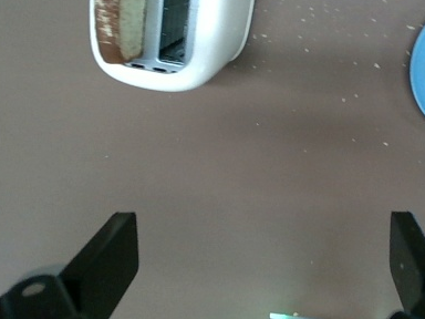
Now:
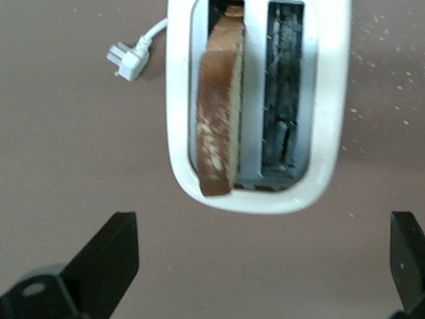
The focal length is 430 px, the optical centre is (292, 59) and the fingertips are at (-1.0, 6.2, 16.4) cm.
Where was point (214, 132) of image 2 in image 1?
[106, 6]
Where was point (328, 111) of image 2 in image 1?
[210, 12]
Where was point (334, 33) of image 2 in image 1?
out of view
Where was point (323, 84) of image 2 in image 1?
out of view
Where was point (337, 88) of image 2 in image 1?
out of view
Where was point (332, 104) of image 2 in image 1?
[214, 8]
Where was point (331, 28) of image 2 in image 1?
out of view
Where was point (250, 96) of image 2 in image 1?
out of view
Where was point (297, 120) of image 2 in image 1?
[188, 19]
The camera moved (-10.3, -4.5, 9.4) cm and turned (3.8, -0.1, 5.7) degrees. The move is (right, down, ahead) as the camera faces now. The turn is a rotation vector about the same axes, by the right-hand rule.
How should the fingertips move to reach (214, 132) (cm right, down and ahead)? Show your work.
Match in image 1: (106, 6)
Lens distortion: small
Corrected for the turn = (106, 6) rotated by (-3.8, 0.1, -5.7) degrees = (105, 53)
Shift in x = 105 - 214 = -109 px
Pixels from centre = 105 - 292 = -187 px
Depth = (focal length · move right - pixels from centre · move ahead) / shift = (430 · (-10.3) - (-187) · 9.4) / (-109) = (-4429 - (-1757.8)) / (-109) = -2671.2 / (-109) = 24.5 cm
Right of the camera = (x - centre x) · depth / focal length = (214 - 292) · 24.5 / 430 = -4.4 cm
Down from the camera = (y - centre y) · depth / focal length = (132 - 59) · 24.5 / 430 = 4.2 cm
Offset = (right, down, depth) - fingertips = (-4.4, 4.2, 24.5) - (-1.0, 6.2, 16.4) = (-3.4, -2.0, 8.1) cm
Between the fingers? no
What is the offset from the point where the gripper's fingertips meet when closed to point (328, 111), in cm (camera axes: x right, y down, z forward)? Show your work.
Match in image 1: (210, 12)
Lens distortion: small
Corrected for the turn = (210, 12) rotated by (-3.8, 0.1, -5.7) degrees = (208, 49)
Shift in x = 208 - 328 = -120 px
Pixels from centre = 208 - 292 = -84 px
Depth = (focal length · move right - pixels from centre · move ahead) / shift = (430 · (-10.3) - (-84) · 9.4) / (-120) = (-4429 - (-789.6)) / (-120) = -3639.4 / (-120) = 30.3 cm
Right of the camera = (x - centre x) · depth / focal length = (328 - 292) · 30.3 / 430 = 2.5 cm
Down from the camera = (y - centre y) · depth / focal length = (111 - 59) · 30.3 / 430 = 3.7 cm
Offset = (right, down, depth) - fingertips = (2.5, 3.7, 30.3) - (-1.0, 6.2, 16.4) = (3.5, -2.5, 13.9) cm
Between the fingers? no
